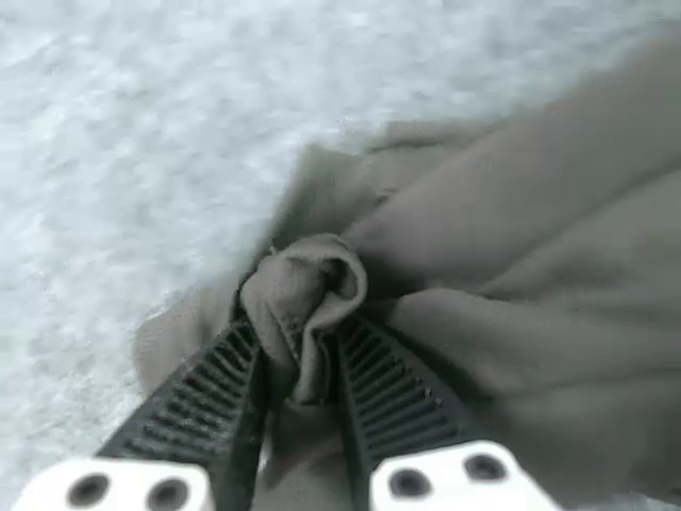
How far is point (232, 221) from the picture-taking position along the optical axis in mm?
133

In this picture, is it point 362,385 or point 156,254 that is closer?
point 362,385

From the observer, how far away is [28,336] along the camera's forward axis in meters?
0.14

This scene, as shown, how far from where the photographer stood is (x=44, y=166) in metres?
0.14

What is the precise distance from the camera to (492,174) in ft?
0.39

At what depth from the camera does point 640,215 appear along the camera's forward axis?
0.11 meters

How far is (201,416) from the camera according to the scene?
0.09 m

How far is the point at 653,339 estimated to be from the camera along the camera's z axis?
11.3cm

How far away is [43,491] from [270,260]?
6.4 cm

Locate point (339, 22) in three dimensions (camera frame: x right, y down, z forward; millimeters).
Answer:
(1, -61, 131)

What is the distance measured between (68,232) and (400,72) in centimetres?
10.1

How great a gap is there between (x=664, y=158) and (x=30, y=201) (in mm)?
164

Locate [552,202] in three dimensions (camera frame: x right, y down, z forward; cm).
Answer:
(5.3, -1.1, 11.8)

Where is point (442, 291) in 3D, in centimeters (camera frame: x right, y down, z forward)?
(2.7, 1.1, 12.1)

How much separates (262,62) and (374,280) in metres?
0.07

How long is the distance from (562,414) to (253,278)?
0.08m

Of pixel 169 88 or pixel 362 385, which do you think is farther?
pixel 169 88

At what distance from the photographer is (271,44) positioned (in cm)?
13.2

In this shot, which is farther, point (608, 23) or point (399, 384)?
point (608, 23)

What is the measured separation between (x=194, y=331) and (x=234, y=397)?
0.114 ft

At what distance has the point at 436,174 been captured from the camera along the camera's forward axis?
0.12m
